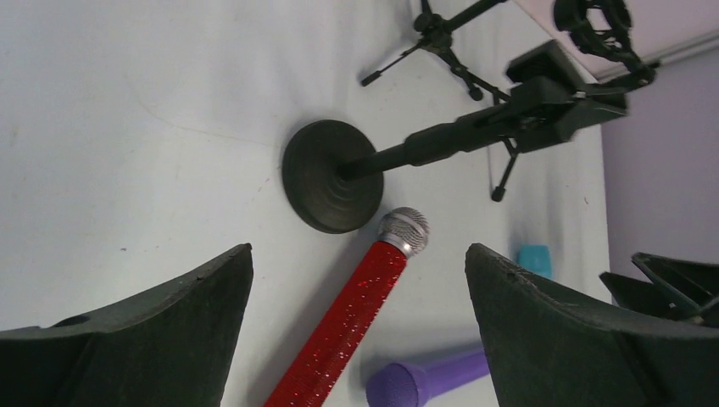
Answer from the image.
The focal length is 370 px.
In terms of distance from the camera, by what margin does the spot at <281, 52> exceed the spot at <73, 179>? around 0.106 meters
Looking at this photo, what's the depth of the red microphone @ <352, 318>? around 0.310 meters
i need the depth for the spot at <509, 292> around 0.103 meters
So how far away from us is the spot at <354, 203> in this picture? around 0.348 meters
Estimate depth: the spot at <2, 182>. around 0.213 meters
How far into the scene is the spot at <448, 346>, counting from the camera? around 0.429 meters
